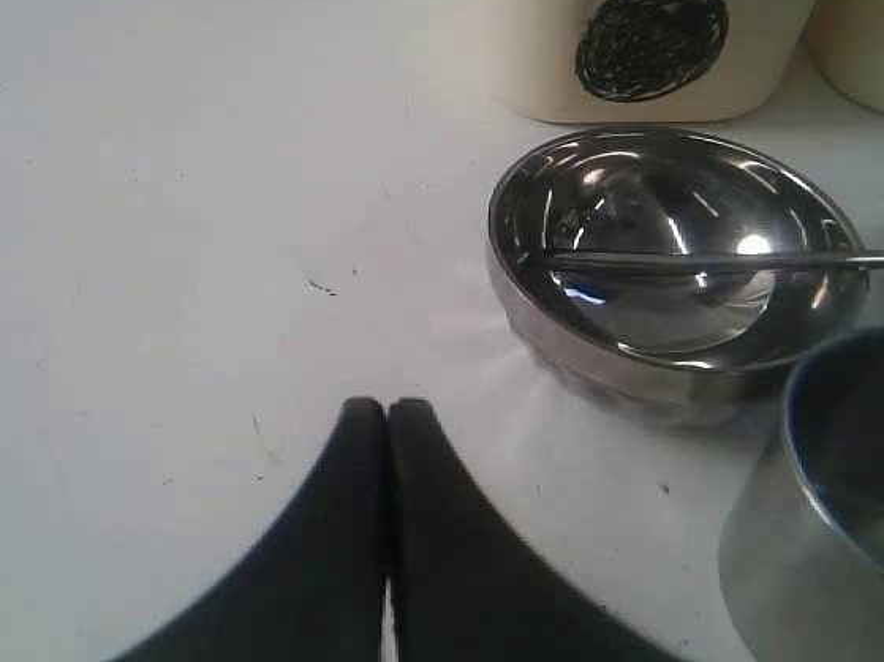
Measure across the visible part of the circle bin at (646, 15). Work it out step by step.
Physical span ≈ 14.6 cm
Opposite edges: (481, 13), (808, 13)
Span in the image = 808 - 481 = 327 px
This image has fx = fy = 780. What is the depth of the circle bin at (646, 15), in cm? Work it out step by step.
Distance from the camera = focal length · physical span / span in the image = 780 · 14.6 / 327 = 34.8 cm
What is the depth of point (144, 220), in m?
0.35
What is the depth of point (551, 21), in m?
0.35
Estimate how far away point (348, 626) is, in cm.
6.3
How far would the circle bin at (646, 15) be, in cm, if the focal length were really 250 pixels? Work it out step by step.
Distance from the camera = focal length · physical span / span in the image = 250 · 14.6 / 327 = 11.2 cm
